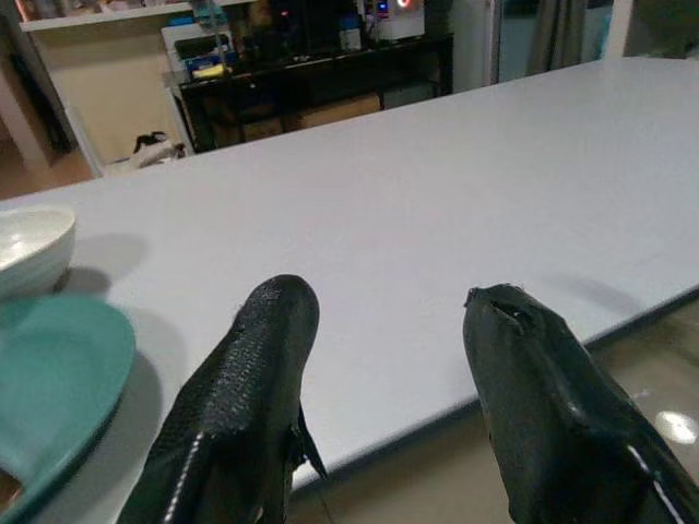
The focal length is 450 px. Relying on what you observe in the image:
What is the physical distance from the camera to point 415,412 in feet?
0.778

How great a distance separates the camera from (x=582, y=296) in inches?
11.84

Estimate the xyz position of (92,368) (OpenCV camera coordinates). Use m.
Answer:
(-0.160, 0.065, 0.272)

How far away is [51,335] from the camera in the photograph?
307 mm

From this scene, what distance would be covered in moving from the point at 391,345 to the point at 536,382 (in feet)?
0.722

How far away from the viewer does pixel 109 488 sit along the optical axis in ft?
0.709

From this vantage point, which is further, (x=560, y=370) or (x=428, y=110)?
(x=428, y=110)

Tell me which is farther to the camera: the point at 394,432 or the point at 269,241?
the point at 269,241

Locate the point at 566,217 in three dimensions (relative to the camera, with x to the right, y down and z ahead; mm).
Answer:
(190, -40, 391)

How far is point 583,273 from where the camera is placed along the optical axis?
32.2 cm

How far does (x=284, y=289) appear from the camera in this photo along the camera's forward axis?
0.292 ft

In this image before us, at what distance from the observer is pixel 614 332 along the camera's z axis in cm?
27.0

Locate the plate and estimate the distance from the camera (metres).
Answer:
(50,381), 0.277 metres

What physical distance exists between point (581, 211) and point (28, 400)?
0.443 m

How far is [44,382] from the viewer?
0.912ft

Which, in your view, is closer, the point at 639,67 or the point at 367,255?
the point at 367,255

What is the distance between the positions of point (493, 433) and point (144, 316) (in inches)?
12.49

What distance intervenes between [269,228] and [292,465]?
386 millimetres
